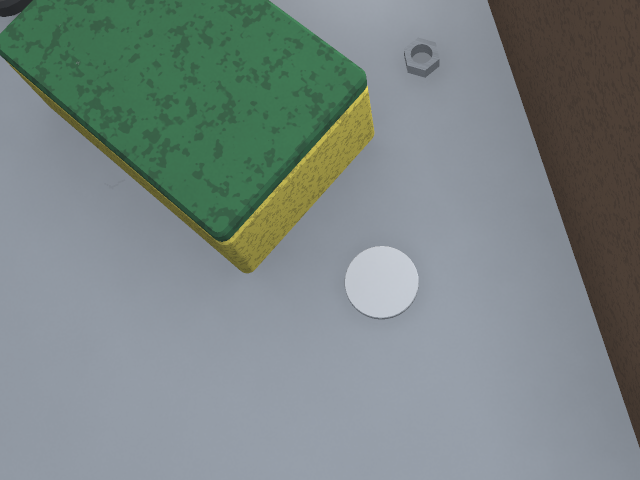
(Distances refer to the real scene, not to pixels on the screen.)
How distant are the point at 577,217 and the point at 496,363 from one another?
0.147ft

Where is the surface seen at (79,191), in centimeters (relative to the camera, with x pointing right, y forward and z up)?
(-7.3, 27.1, 1.5)

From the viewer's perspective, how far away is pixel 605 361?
9.42 inches

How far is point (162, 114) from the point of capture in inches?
9.11

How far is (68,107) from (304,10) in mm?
84

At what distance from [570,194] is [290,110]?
76 millimetres

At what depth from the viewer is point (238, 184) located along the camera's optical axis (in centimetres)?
22.3

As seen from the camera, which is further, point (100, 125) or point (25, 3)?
point (25, 3)

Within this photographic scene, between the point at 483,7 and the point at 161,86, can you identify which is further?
the point at 483,7

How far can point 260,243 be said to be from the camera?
0.804 feet

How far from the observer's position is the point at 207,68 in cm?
23.4

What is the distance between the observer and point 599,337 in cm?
24.1

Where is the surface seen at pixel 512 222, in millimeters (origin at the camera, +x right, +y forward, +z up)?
(54, 253, 5)

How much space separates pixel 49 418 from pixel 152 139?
0.09 m

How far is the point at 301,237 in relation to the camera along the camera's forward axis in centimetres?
25.9

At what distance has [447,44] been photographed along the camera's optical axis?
271 mm

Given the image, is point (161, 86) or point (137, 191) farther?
point (137, 191)
